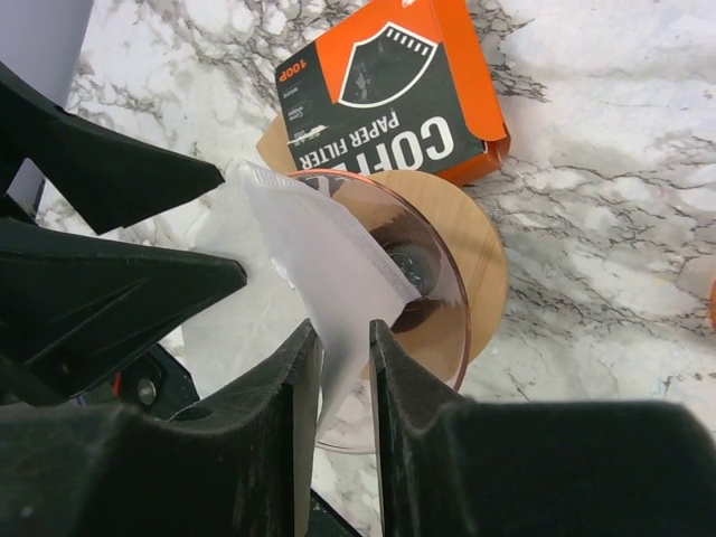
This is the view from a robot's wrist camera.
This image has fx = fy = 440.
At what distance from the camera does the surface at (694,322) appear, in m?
about 0.266 m
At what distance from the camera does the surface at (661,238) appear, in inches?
about 10.7 in
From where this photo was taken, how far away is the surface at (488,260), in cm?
about 21.7 cm
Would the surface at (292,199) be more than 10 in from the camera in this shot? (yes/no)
no
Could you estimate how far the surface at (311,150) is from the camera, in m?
about 0.322 m
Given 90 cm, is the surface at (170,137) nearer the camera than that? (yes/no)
yes
